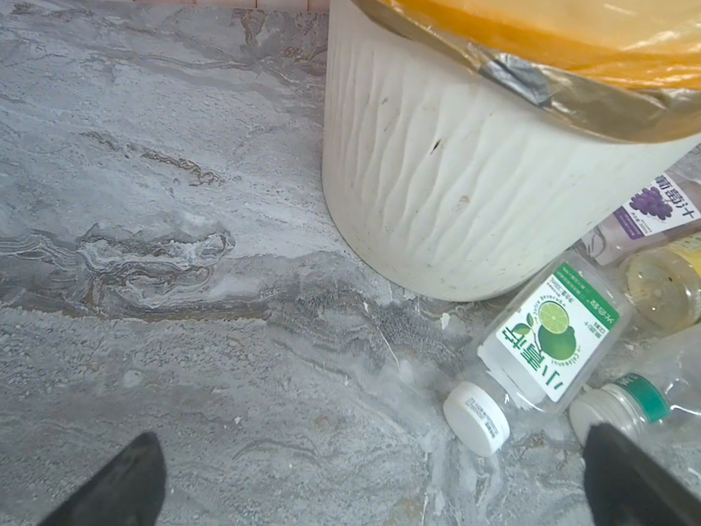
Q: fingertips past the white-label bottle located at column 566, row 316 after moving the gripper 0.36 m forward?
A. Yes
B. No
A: A
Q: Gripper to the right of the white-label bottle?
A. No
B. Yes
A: A
